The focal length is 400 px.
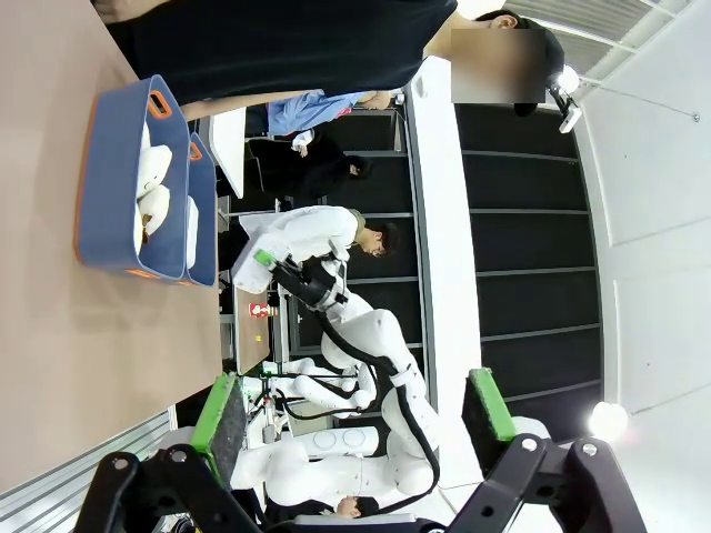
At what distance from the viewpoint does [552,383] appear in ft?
13.16

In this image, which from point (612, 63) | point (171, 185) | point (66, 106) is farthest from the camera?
point (612, 63)

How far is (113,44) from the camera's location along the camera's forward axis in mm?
472

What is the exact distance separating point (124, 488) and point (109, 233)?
42.5 centimetres

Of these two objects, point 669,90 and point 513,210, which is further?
point 513,210

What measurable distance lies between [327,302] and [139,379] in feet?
1.31

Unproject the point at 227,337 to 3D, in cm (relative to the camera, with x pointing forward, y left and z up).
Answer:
(195.1, 64.6, -32.6)

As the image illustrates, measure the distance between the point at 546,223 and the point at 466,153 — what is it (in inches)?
46.91

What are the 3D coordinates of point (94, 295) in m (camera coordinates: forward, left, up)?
(0.468, 0.353, -0.032)

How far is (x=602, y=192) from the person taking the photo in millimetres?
3782

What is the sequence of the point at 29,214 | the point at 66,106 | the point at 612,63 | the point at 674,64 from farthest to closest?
1. the point at 612,63
2. the point at 674,64
3. the point at 66,106
4. the point at 29,214

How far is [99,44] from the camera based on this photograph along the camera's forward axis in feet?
1.41

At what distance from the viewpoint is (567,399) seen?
3.99 m

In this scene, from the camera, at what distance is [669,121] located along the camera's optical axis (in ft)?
8.37

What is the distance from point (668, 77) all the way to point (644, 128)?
596 millimetres

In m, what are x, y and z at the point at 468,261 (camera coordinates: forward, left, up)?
(4.161, -1.202, 0.118)

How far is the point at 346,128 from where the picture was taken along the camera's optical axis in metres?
4.55

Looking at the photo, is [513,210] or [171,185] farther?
[513,210]

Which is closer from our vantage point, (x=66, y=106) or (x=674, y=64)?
(x=66, y=106)

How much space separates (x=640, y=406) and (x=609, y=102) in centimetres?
312.7

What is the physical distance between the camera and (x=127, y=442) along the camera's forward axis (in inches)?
28.58

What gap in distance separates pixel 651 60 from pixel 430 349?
3.74m

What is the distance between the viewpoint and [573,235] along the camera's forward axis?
4.10 metres
